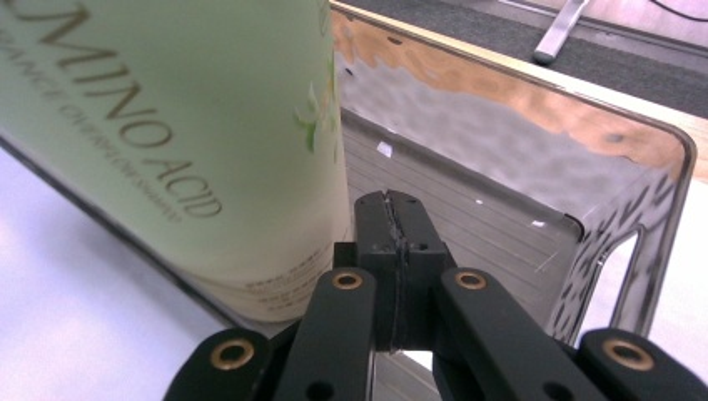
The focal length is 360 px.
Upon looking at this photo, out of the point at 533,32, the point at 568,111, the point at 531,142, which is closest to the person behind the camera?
the point at 568,111

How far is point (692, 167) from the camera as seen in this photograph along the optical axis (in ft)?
0.428

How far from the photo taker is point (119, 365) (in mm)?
177

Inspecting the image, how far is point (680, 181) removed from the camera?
0.424 feet

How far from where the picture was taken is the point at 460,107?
0.637ft

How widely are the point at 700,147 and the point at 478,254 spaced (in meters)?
0.181

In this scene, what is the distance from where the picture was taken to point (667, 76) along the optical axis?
113.4 centimetres

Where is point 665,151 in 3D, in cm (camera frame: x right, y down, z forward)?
(12.6, -2.0, 14.5)

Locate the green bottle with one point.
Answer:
(166, 126)

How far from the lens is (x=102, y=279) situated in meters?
0.200

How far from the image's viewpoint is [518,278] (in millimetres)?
189

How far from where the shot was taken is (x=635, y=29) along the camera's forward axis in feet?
4.104

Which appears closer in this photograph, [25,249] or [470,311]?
[470,311]

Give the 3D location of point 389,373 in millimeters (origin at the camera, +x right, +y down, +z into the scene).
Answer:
(17, 80, 167)

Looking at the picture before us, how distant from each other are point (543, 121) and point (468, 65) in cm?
4.4

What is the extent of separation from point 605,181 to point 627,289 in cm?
7.3

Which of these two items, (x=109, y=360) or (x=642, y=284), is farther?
(x=109, y=360)

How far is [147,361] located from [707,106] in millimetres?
1493
